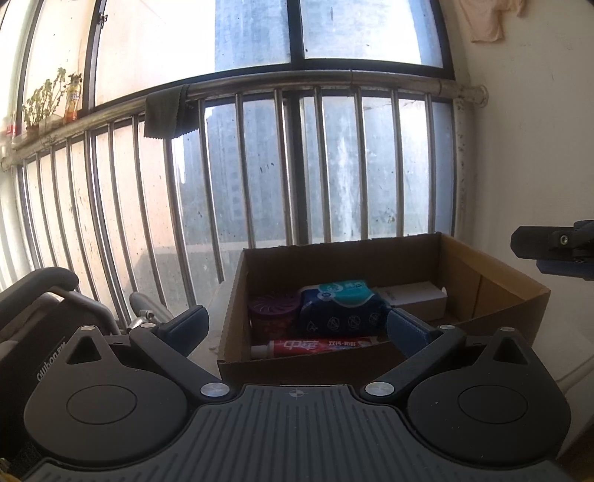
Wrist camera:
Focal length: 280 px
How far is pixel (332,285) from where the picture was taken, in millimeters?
Maybe 338 millimeters.

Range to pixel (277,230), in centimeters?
Depth: 84.2 centimeters.

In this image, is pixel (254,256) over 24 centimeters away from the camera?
yes

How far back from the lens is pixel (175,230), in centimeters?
That's 80.4 centimeters.

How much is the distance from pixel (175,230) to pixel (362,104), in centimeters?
I'd say 68.8 centimeters.

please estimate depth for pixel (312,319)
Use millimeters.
It's about 302 millimeters away.

